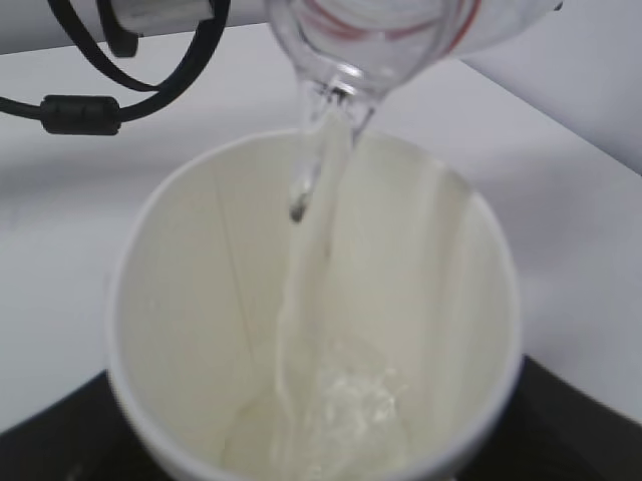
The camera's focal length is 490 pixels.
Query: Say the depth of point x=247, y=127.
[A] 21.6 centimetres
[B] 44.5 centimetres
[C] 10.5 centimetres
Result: [B]
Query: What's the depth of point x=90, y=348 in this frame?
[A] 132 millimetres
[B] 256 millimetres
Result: [B]
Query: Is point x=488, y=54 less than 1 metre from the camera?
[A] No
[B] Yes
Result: [B]
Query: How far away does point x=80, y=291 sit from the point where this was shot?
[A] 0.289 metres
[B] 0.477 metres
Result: [A]
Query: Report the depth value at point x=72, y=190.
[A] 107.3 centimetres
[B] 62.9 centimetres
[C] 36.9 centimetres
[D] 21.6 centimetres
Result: [C]
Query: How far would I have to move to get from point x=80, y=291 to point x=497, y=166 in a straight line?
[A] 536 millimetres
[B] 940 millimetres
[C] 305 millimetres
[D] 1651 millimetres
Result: [C]
